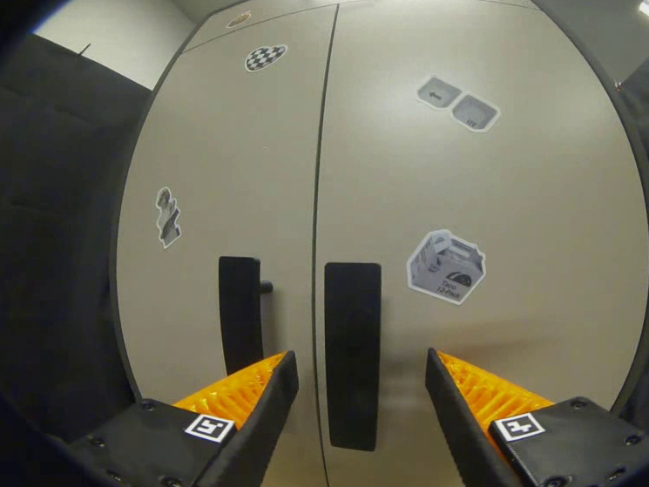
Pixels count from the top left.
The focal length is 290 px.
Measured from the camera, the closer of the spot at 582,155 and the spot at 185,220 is the spot at 582,155.
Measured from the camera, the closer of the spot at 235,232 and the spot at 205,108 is the spot at 235,232.
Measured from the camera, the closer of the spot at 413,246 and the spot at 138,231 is the spot at 413,246.
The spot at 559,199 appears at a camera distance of 12.3 centimetres.
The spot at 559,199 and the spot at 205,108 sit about 30.4 centimetres from each other.
